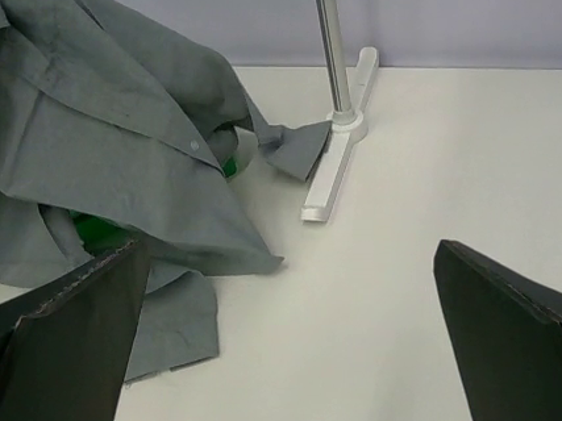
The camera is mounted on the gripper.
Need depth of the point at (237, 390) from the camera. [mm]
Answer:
Around 521 mm.
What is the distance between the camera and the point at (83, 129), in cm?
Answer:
Around 54.6 cm.
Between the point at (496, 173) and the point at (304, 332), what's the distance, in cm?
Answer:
Around 30.3 cm.
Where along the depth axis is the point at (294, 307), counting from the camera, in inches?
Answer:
Around 22.3 in.
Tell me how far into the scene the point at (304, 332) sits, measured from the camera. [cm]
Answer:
Around 54.4 cm.
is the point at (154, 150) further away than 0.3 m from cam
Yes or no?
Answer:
Yes.
